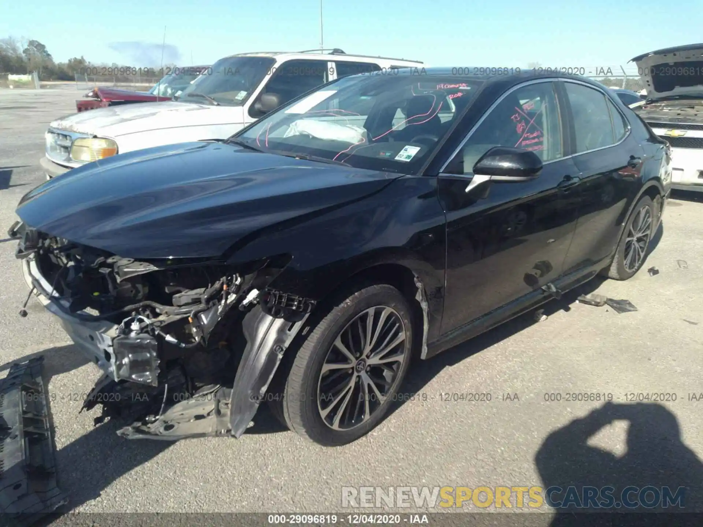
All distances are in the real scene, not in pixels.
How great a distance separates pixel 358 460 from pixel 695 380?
2.34 metres

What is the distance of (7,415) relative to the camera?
2621 millimetres

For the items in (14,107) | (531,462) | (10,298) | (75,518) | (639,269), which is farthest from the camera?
(14,107)

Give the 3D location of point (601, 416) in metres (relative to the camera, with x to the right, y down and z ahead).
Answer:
(1.44, 0.88, 3.07)

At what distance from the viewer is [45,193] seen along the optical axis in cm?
271

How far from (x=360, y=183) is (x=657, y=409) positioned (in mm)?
2229

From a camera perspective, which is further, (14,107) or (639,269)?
(14,107)

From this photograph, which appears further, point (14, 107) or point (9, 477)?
point (14, 107)

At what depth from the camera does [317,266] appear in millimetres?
2254

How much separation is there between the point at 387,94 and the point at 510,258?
1.36m

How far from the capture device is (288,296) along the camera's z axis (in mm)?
2205

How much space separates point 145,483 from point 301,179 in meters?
1.58

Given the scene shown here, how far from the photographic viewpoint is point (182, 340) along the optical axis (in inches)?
86.2

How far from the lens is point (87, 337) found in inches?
88.3

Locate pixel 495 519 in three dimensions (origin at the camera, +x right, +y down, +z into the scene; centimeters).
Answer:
(63, 112, 235)

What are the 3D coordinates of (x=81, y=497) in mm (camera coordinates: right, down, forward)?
(-1173, 1014, 2322)

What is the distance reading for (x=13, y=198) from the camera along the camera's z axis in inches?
283

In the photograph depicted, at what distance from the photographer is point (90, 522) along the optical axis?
2199 mm

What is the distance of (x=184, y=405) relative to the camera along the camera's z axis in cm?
241

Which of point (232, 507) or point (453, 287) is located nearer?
point (232, 507)

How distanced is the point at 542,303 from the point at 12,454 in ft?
10.4

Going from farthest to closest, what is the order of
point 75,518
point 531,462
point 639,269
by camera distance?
point 639,269
point 531,462
point 75,518

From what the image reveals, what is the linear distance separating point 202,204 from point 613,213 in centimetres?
325
